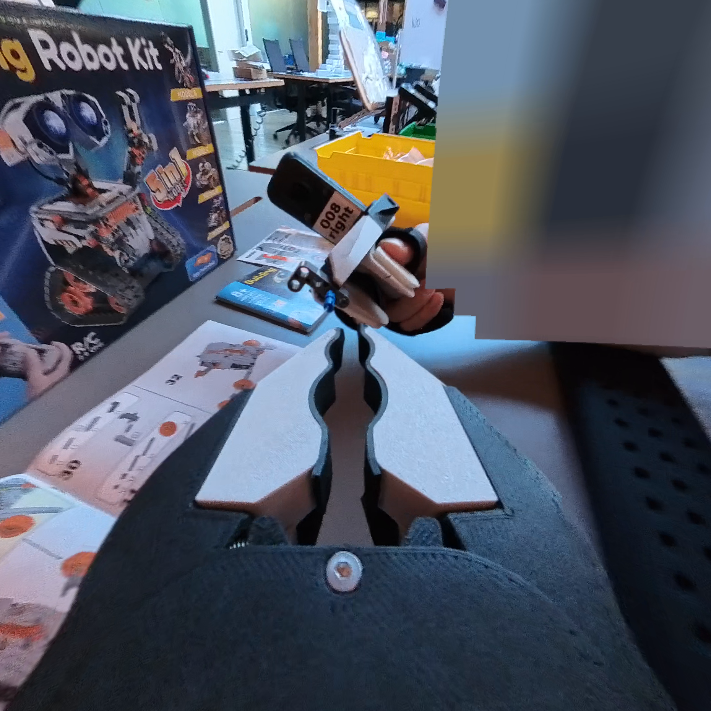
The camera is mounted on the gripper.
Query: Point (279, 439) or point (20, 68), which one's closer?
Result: point (279, 439)
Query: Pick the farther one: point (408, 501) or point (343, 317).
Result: point (343, 317)
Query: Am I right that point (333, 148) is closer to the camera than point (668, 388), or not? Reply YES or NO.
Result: NO
